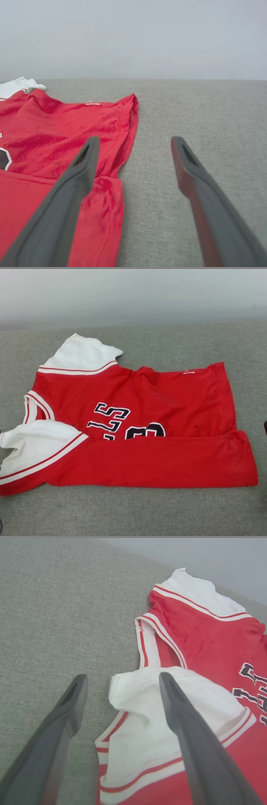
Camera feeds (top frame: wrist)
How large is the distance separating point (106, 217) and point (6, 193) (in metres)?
0.11

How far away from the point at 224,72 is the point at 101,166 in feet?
1.53

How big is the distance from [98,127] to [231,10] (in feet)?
1.37

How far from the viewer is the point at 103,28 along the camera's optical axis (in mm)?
482

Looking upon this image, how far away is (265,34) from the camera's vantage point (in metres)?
0.42

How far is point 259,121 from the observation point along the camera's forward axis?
0.26m

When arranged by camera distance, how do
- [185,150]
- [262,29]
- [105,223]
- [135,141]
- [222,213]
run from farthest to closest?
[262,29] → [135,141] → [105,223] → [185,150] → [222,213]

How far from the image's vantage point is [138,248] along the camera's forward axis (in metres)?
0.16

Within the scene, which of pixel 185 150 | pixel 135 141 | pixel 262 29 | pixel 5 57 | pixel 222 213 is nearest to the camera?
pixel 222 213

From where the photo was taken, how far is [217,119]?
263mm

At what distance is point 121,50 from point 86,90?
0.22 metres

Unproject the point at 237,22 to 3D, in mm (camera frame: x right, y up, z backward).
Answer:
(244, 263, -419)

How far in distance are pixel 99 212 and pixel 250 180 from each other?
0.16 metres

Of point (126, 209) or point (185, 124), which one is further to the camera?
point (185, 124)

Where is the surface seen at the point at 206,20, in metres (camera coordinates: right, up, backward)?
(0.175, 0.272, -0.429)

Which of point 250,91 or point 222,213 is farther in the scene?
point 250,91

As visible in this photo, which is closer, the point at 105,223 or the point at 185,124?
the point at 105,223

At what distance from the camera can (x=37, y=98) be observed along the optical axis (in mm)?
290

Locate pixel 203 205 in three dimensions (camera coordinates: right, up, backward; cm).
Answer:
(2.7, -2.8, -6.9)

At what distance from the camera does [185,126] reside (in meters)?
0.26

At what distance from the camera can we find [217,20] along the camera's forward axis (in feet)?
1.39

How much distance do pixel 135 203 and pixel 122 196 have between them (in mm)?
20

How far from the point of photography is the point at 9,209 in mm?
179
